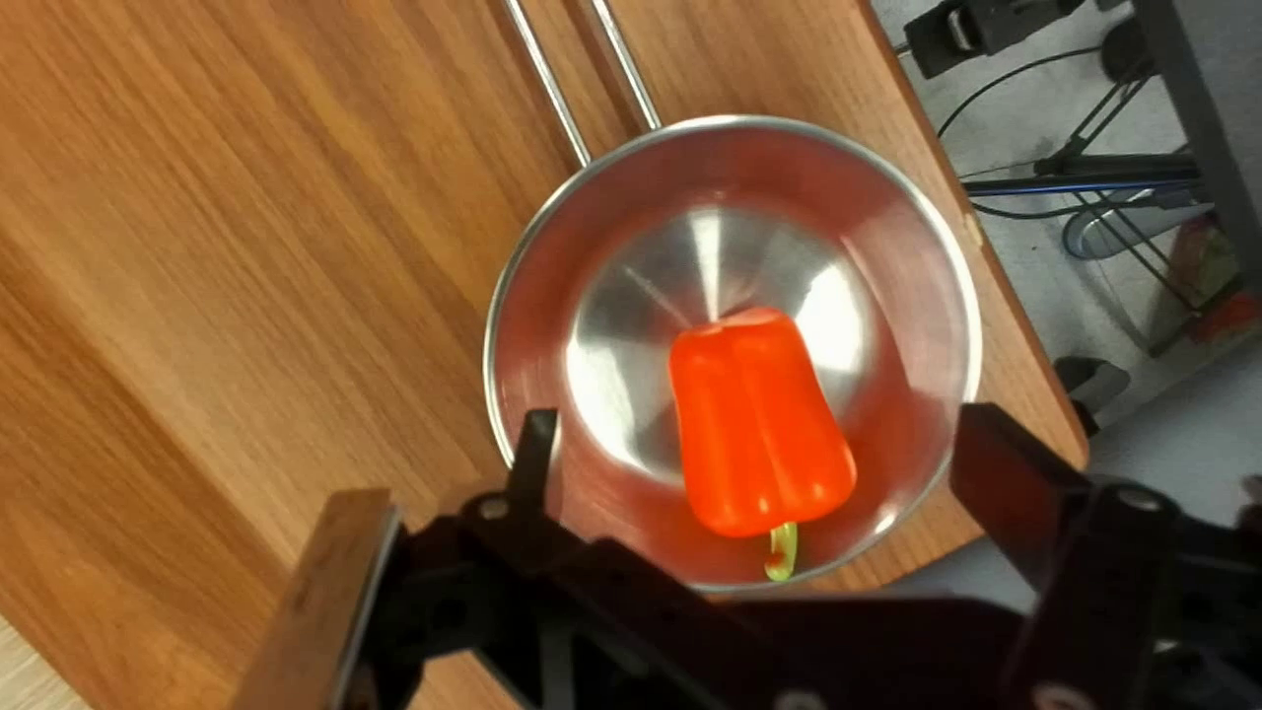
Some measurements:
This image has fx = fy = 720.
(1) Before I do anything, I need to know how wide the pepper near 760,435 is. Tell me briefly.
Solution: Width-wise, the pepper near 760,435 comes in at 4.4 centimeters.
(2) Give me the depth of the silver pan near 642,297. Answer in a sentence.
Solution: From the viewpoint of this photo, the silver pan near 642,297 is 22.1 centimeters away.
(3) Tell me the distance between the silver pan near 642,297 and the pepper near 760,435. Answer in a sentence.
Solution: The vector from the silver pan near 642,297 to the pepper near 760,435 has a length of 5.8 centimeters.
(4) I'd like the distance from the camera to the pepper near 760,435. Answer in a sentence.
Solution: From the lens, the pepper near 760,435 is about 19.3 centimeters away.
